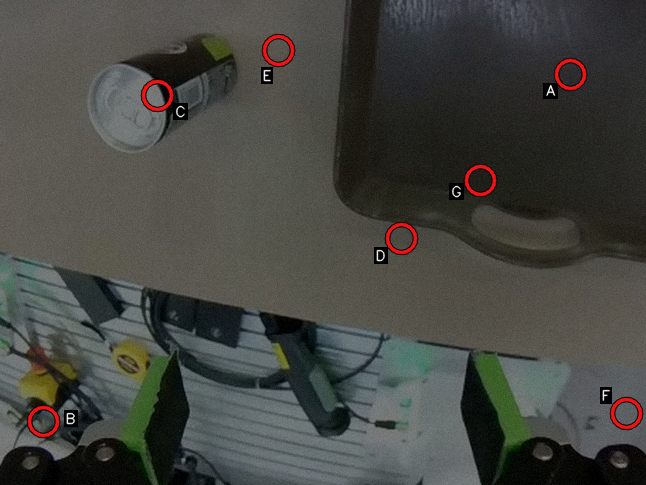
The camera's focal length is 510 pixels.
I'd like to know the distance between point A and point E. ~20.5 centimeters
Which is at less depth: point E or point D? point E
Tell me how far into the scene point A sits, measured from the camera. ~30.9 centimeters
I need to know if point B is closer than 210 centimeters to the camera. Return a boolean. true
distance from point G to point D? ~7.9 centimeters
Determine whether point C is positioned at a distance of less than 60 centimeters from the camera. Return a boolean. true
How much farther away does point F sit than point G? ~126.6 centimeters
